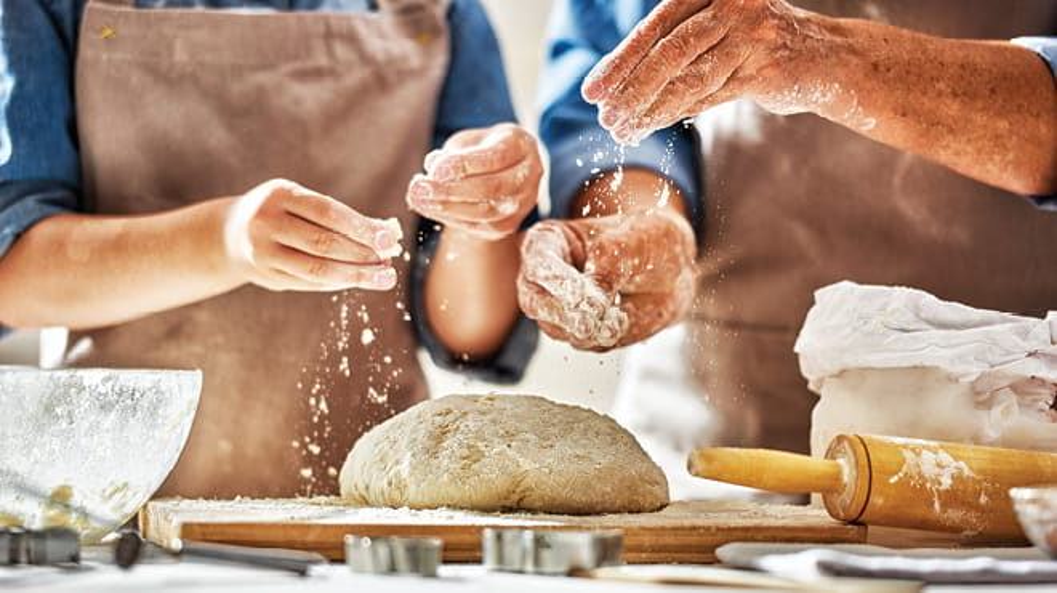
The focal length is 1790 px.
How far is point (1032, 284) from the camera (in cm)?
164.7
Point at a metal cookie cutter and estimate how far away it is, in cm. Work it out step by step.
Position in the image: (550, 550)
Edges: (482, 550), (622, 548)
Size in the image = sqrt((622 - 482)^2 + (550 - 548)^2) = 140 px
Actual size ≈ 8.1 cm
Depth = focal length * actual size / size in the image = 1790 * 8.1 / 140 = 103.6 cm
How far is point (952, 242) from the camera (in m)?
1.665
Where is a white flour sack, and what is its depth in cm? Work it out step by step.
Position in the image: (926, 369)
Edges: (795, 346), (1054, 391)
Size in the image = sqrt((1054 - 795)^2 + (391 - 346)^2) = 263 px
Actual size ≈ 19.0 cm
Depth = focal length * actual size / size in the image = 1790 * 19.0 / 263 = 129.3 cm
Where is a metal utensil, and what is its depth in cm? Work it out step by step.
Position in the image: (213, 553)
Edges: (114, 547), (325, 561)
Size in the image = sqrt((325 - 114)^2 + (561 - 547)^2) = 211 px
Actual size ≈ 12.4 cm
Depth = focal length * actual size / size in the image = 1790 * 12.4 / 211 = 105.2 cm
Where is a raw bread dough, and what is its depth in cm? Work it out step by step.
Position in the image: (503, 459)
Edges: (349, 455), (663, 475)
Size in the image = sqrt((663 - 349)^2 + (475 - 455)^2) = 315 px
Actual size ≈ 22.2 cm
Depth = focal length * actual size / size in the image = 1790 * 22.2 / 315 = 126.2 cm
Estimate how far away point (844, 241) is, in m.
1.692
